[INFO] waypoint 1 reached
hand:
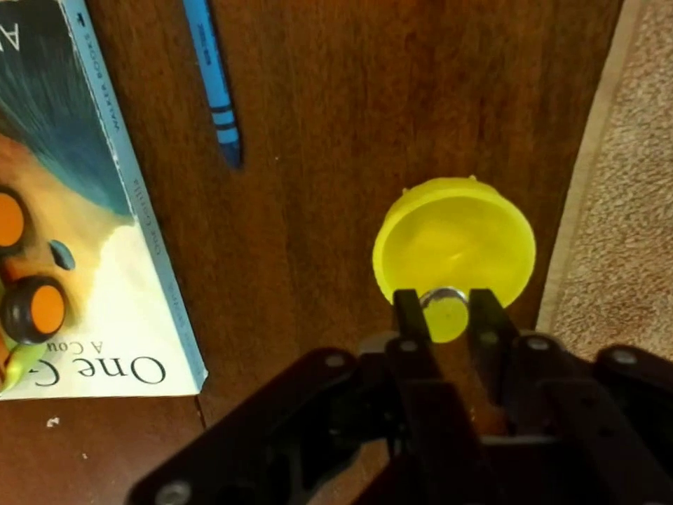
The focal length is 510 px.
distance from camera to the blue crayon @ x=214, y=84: 18.9 cm
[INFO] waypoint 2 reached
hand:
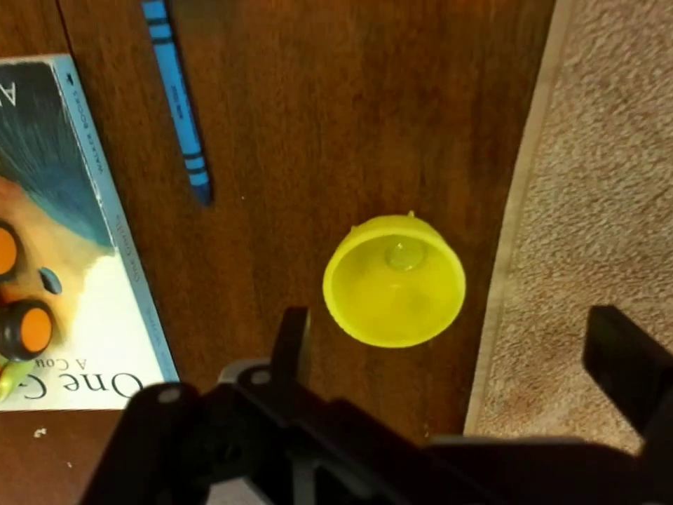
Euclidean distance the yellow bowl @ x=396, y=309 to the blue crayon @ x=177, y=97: 12.8 cm
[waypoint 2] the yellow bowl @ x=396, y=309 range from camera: 23.2 cm
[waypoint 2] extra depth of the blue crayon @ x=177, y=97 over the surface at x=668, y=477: 13.4 cm
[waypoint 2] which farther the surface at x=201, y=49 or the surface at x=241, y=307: the surface at x=241, y=307
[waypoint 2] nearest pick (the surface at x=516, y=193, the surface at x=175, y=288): the surface at x=516, y=193
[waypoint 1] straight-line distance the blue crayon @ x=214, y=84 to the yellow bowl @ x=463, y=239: 10.8 cm
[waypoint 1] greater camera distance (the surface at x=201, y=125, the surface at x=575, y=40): the surface at x=201, y=125
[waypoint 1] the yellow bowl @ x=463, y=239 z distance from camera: 19.3 cm
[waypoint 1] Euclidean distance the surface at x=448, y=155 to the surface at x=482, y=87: 2.8 cm
